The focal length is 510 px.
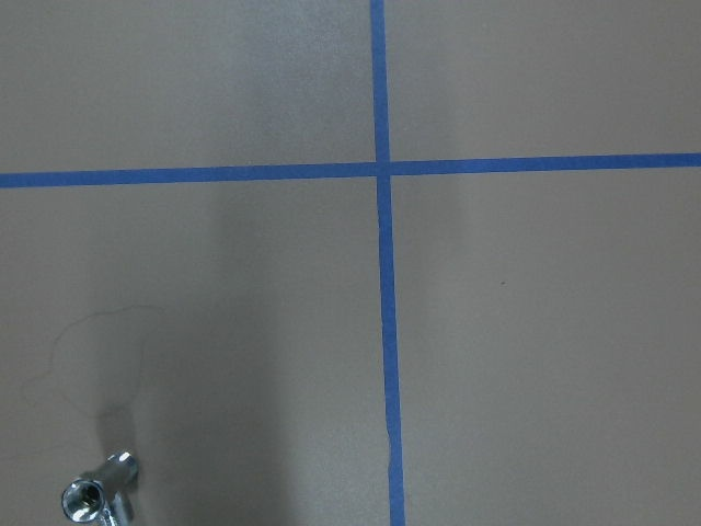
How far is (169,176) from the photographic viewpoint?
1.147 feet

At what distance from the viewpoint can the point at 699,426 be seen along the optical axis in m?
0.357

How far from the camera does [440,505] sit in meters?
0.347

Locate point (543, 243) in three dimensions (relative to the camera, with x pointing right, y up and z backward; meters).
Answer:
(0.137, 0.012, -0.359)

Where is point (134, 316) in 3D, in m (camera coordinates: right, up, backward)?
(-0.147, -0.037, -0.344)

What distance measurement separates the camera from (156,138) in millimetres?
350

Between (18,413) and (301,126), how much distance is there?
273 millimetres

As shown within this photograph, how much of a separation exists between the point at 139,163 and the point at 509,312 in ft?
0.911

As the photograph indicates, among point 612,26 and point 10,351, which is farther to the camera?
point 612,26

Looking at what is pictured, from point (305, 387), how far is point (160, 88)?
231mm

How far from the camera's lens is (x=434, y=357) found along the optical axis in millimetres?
352

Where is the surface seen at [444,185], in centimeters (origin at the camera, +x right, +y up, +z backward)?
(6.6, 5.3, -35.8)

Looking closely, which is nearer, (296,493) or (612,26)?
(296,493)

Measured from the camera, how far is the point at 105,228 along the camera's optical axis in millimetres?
346

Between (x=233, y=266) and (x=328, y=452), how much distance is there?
0.142 metres

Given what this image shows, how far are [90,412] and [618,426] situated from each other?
36.4 centimetres

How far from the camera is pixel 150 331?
34.4cm

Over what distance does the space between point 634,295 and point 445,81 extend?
204 mm

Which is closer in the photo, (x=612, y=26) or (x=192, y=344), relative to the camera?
(x=192, y=344)

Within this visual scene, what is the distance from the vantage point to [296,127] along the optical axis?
13.98 inches

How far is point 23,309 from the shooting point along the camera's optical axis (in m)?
0.341
